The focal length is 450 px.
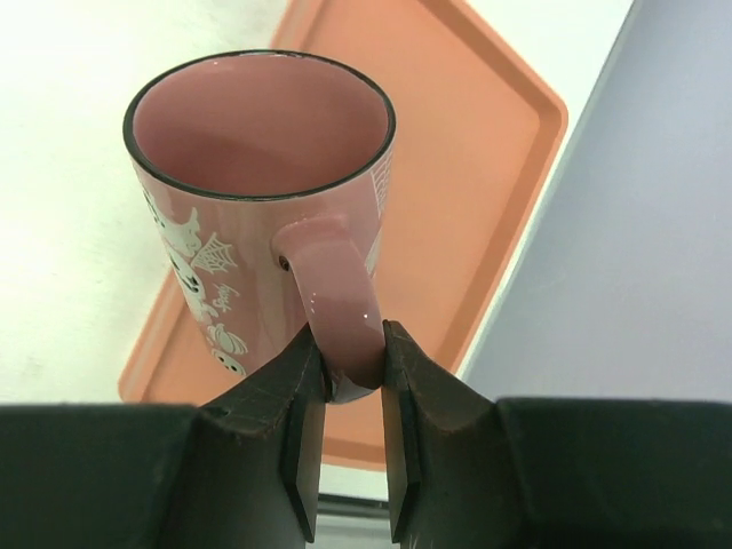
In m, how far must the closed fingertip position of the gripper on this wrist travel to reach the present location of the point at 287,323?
0.02

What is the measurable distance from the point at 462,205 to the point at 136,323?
0.25 metres

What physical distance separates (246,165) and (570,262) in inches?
14.08

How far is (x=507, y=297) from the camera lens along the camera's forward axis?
485 millimetres

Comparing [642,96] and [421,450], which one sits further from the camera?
[642,96]

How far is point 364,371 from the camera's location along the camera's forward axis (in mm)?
120

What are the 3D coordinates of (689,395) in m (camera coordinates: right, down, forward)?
(0.238, 0.089, 0.325)

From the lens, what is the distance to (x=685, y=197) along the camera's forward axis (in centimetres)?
37.2

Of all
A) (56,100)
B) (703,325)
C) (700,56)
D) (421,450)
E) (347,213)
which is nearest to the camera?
(421,450)

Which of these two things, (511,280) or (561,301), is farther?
(511,280)

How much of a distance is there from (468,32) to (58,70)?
0.26 metres

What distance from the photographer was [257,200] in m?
0.12

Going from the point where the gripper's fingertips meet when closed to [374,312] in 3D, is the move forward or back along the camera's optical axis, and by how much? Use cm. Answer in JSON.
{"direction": "back", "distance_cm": 2.8}

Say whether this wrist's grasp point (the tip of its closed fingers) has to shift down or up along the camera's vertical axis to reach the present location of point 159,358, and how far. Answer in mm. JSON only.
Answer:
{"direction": "down", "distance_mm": 34}

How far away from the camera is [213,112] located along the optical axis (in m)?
0.17

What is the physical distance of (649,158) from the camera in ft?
1.35

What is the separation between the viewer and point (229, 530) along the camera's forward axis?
0.05 m

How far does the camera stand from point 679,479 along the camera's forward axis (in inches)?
1.21

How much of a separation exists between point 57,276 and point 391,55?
257 millimetres

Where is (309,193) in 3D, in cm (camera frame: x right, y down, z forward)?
(-1.5, -2.2, 12.6)

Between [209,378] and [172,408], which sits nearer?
[172,408]

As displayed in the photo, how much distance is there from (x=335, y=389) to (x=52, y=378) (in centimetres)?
24.7

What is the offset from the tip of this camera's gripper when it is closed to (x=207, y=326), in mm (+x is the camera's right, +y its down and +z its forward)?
(-52, 0, 10)

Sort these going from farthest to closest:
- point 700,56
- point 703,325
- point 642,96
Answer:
point 642,96 → point 700,56 → point 703,325

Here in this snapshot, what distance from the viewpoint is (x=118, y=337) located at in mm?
290

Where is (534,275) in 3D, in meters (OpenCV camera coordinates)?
(0.178, 0.002, 0.468)

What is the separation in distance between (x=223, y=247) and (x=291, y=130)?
74 millimetres
